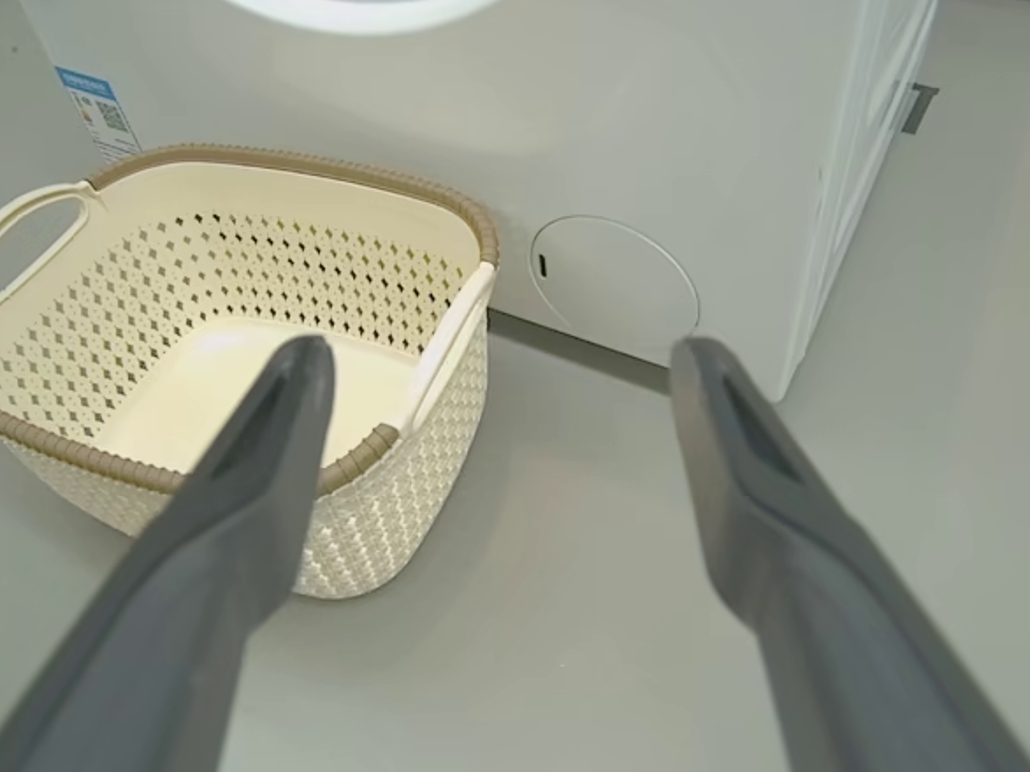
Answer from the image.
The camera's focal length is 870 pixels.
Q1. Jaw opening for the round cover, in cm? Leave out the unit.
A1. 11.0

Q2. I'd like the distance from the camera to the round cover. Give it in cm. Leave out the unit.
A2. 53.1

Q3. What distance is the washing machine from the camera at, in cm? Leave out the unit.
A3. 43.0

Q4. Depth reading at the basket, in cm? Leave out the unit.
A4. 42.4

